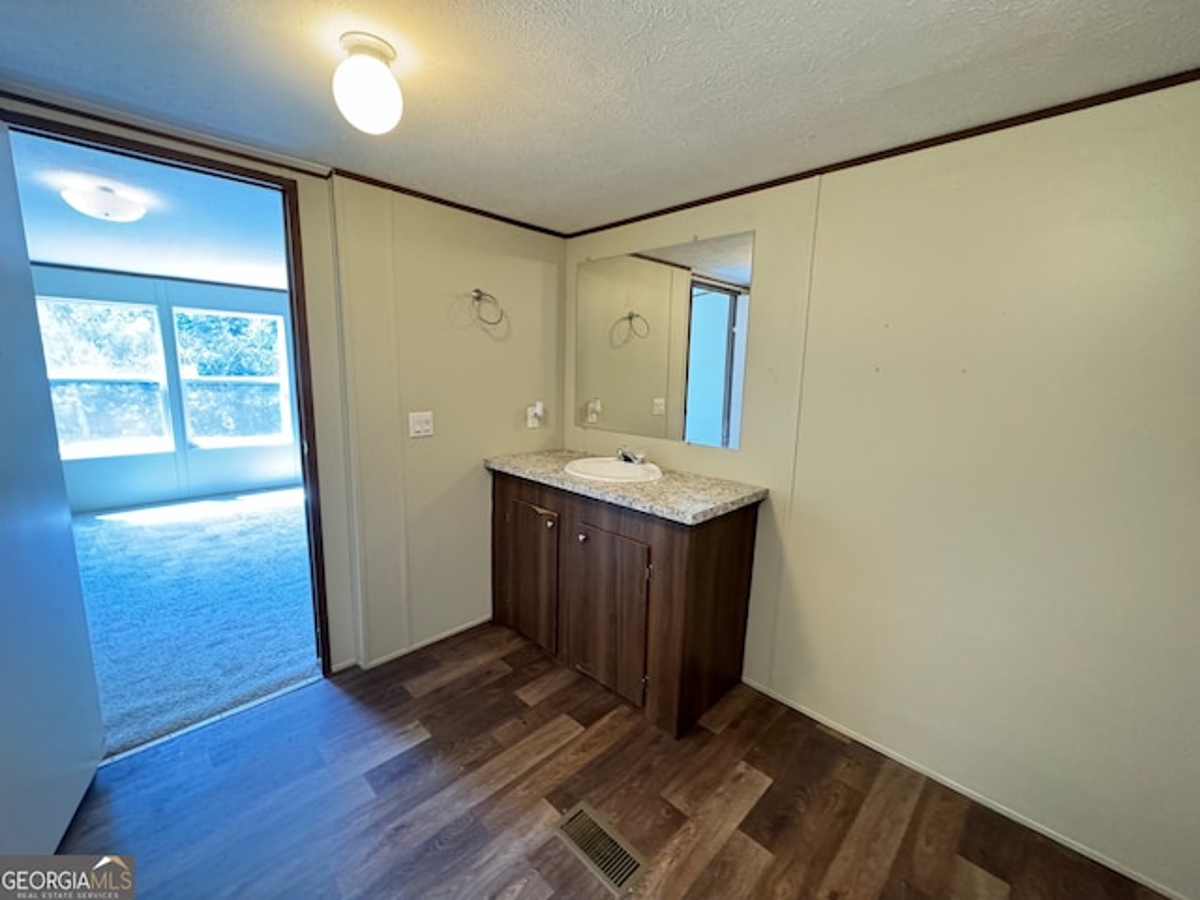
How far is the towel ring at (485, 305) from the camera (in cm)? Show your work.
Endpoints: (487, 291), (487, 325)
Actual size ≈ 18.0 cm
Size in pixels = 325 - 291 = 34 px
Focal length ≈ 480 px
Distance = focal length * actual size / size in pixels = 480 * 18.0 / 34 = 254.1 cm
